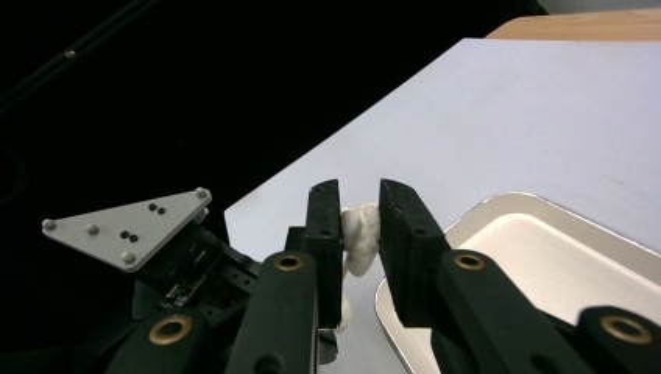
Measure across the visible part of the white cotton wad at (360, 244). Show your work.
Real size ≈ 2.2 cm
Opposite edges: (360, 204), (360, 276)
Apparent size = 276 - 204 = 72 px
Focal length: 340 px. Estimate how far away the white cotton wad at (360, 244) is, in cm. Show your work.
Distance = focal length * real size / apparent size = 340 * 2.2 / 72 = 10.4 cm
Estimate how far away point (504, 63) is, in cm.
45.0
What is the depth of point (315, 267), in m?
0.068
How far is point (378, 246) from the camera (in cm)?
10.2
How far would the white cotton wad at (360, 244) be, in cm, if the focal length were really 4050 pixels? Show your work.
Distance = focal length * real size / apparent size = 4050 * 2.2 / 72 = 123.8 cm
